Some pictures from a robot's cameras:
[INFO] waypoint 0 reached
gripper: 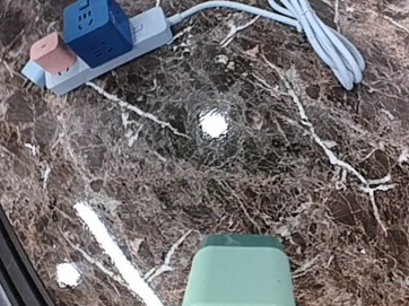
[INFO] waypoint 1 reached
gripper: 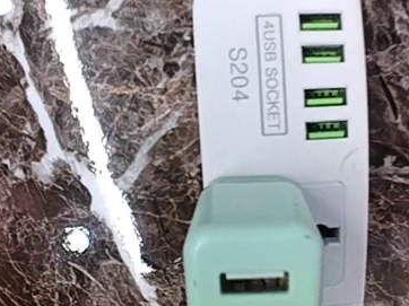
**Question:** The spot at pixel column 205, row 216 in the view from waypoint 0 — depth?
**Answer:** 380 millimetres

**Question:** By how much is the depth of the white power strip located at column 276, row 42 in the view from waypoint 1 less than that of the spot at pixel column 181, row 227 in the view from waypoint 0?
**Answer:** 281 millimetres

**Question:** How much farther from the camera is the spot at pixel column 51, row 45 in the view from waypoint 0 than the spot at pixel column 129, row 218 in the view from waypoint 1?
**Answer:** 278 millimetres

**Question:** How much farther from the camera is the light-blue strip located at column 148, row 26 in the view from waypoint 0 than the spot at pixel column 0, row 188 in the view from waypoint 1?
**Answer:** 292 millimetres

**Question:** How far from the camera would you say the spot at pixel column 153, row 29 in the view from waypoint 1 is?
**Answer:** 136 millimetres

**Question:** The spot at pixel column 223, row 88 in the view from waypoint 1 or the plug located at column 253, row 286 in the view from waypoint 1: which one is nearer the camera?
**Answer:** the plug located at column 253, row 286 in the view from waypoint 1

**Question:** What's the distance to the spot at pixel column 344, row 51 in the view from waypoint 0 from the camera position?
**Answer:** 341 millimetres

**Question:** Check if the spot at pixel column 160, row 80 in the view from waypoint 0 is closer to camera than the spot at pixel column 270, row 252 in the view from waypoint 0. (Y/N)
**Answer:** N

